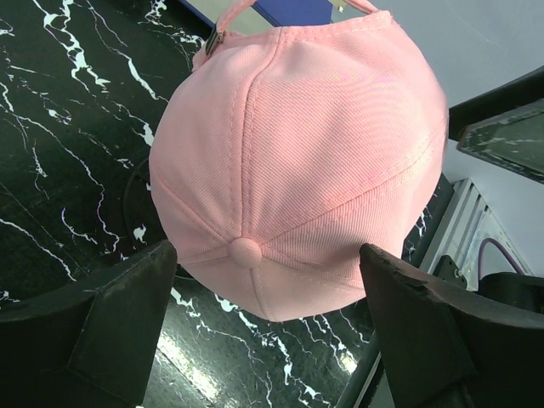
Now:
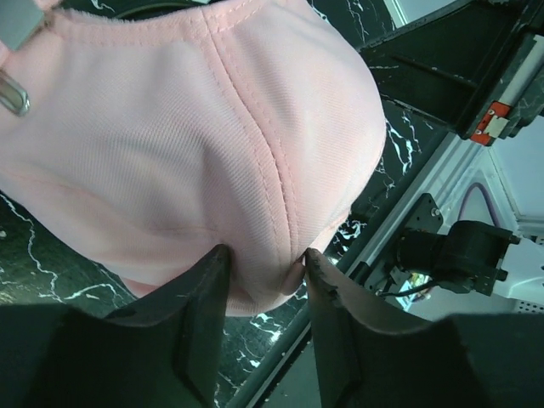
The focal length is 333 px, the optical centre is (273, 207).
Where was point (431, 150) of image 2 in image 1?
[440, 216]
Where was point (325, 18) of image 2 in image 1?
hidden
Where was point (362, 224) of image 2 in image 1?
hidden
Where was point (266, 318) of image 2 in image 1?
[314, 394]
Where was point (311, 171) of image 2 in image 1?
[415, 162]
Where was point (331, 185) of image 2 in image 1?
[429, 177]
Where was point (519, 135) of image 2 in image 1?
[514, 198]
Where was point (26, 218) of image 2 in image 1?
hidden
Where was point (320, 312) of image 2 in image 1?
on the gripper
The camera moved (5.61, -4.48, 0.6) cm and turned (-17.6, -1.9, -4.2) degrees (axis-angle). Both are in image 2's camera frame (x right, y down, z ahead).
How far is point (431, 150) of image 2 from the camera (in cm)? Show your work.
In image 1: (440, 216)
Lens distortion: small
With the camera's turn undone = (440, 216) rotated by (17.6, 1.9, 4.2) degrees = (463, 124)
Parallax in x = 463 - 431 = 32 px
Pixels from centre = 463 - 273 = 190 px
Depth = (focal length * move right - pixels from centre * move ahead) / parallax = (333 * 5.61 - 190 * 0.6) / 32 = (1868.13 - 114) / 32 = 1754.13 / 32 = 54.8 cm
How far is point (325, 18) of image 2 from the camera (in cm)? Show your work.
In image 1: hidden, so can't triangulate
Depth ~ 42.5 cm
